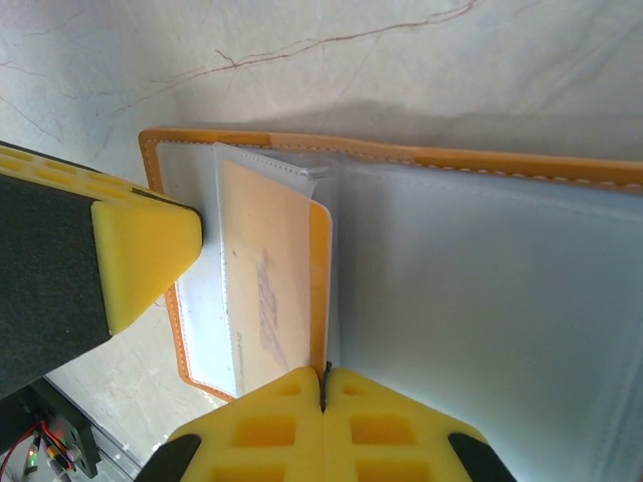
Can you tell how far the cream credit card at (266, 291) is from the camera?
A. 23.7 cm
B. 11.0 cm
B

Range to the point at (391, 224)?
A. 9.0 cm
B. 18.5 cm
A

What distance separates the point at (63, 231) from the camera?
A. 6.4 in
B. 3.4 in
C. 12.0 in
B

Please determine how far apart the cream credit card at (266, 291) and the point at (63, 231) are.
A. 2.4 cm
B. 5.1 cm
B

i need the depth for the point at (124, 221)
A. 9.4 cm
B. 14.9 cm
A

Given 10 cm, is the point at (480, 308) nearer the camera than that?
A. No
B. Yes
B

